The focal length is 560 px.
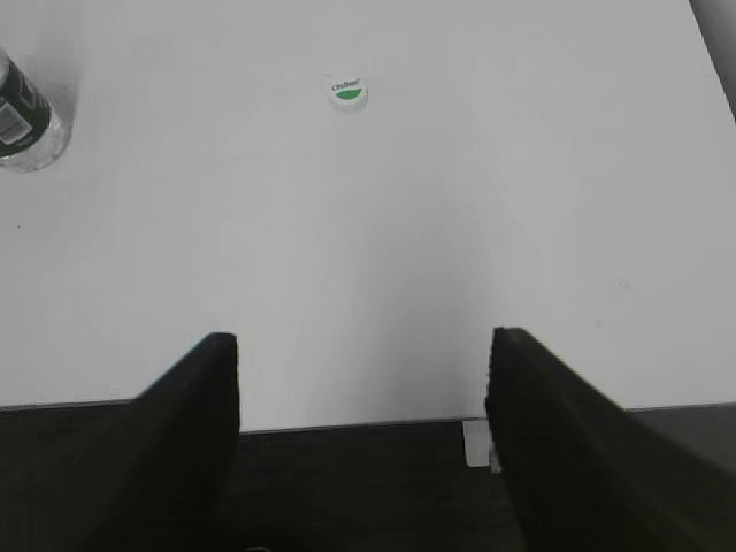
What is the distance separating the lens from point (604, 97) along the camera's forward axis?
1.536 ft

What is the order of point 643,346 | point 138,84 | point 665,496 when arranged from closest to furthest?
point 665,496 < point 643,346 < point 138,84

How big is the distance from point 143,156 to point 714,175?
1.462ft

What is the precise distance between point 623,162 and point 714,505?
42.6 centimetres

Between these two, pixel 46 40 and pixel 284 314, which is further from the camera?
pixel 46 40

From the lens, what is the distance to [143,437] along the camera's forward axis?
0.261ft

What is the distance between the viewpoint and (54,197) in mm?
435

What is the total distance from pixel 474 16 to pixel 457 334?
0.954 feet

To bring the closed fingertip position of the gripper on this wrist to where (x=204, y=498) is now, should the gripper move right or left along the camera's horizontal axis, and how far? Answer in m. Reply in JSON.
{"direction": "left", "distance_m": 0.028}

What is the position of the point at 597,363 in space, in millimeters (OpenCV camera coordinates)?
(152, 73, 381)

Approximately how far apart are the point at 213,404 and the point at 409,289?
306 mm

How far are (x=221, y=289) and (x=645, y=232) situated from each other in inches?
12.32

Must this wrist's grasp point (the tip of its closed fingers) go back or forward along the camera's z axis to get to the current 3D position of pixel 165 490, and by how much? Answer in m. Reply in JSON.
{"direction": "back", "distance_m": 0.040}

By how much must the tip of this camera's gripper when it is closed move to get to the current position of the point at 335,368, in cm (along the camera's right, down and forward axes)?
(-2.3, 5.1, 26.0)

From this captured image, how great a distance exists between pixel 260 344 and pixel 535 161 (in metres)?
0.252

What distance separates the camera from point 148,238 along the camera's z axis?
1.382 ft

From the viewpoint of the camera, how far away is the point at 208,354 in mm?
105

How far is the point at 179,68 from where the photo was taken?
483 mm

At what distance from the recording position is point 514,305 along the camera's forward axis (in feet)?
1.306

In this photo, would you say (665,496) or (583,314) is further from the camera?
(583,314)

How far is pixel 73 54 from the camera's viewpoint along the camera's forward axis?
48.9cm

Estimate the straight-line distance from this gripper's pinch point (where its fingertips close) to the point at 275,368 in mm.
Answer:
273

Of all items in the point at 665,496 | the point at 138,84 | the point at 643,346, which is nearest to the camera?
the point at 665,496

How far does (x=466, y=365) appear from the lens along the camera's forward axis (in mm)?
381

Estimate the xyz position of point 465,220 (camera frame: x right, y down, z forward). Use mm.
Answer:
(71, -26, 425)

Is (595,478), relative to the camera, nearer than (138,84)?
Yes

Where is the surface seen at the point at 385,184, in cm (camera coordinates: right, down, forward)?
(1.2, -5.5, 43.7)
